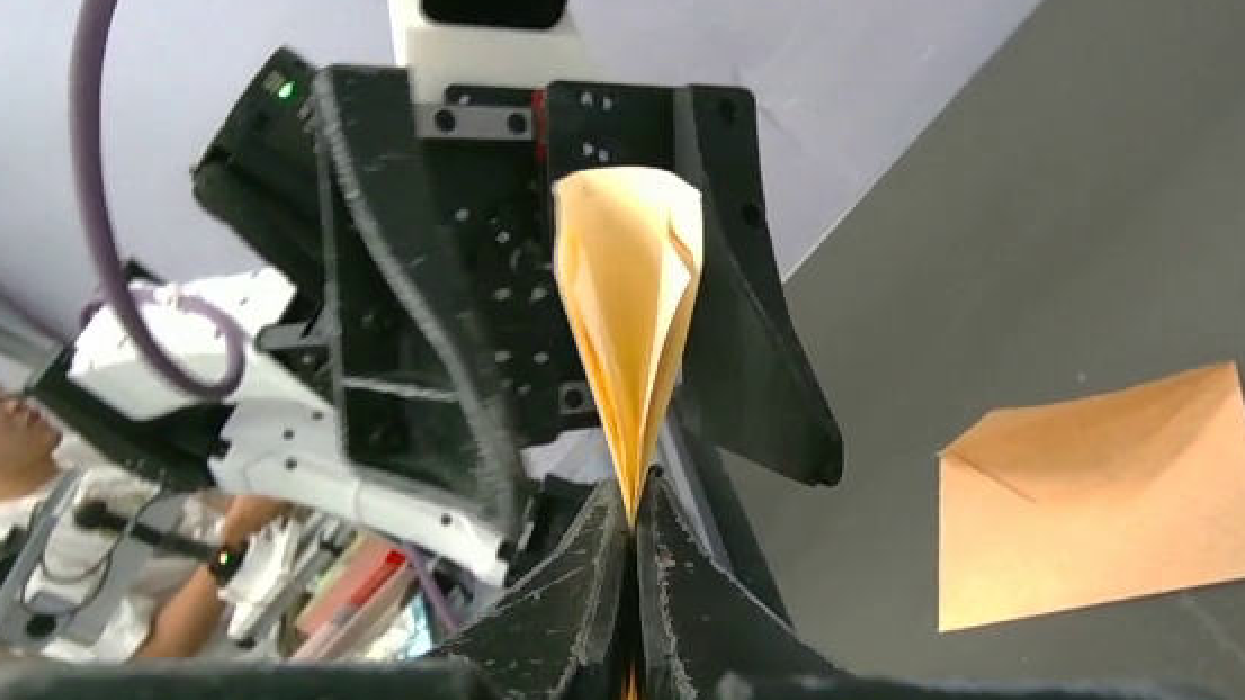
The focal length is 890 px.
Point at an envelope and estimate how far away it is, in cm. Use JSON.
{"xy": [1124, 494], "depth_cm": 42.7}
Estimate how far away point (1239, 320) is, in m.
0.427
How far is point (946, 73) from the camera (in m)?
0.804
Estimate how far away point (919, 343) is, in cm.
60.2
